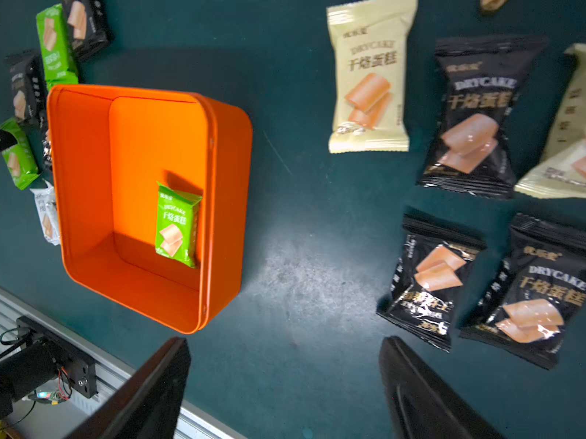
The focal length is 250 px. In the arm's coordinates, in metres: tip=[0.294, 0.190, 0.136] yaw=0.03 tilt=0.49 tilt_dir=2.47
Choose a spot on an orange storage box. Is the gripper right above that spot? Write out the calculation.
Orange storage box: pixel (224, 190)
Where the gripper would land: (339, 256)
Offset right in the image ≈ -0.086 m
Offset up in the image ≈ 0.053 m
Image right, in the arm's axes = (cos(yaw), sin(yaw)) = (cos(0.03), sin(0.03)) = (1.000, 0.030)
Image up, in the arm's axes = (-sin(yaw), cos(yaw)) = (-0.030, 1.000)
Move = offset right × image right + offset up × image up = -0.086 × (1.000, 0.030) + 0.053 × (-0.030, 1.000) = (-0.088, 0.050) m
Goal = tip + move = (0.294, 0.190) + (-0.088, 0.050) = (0.206, 0.240) m
Distance to move = √((-0.088)² + 0.050²) = 0.101 m
Lined up (within 0.02 m)? 0.101 ≥ 0.02, so no
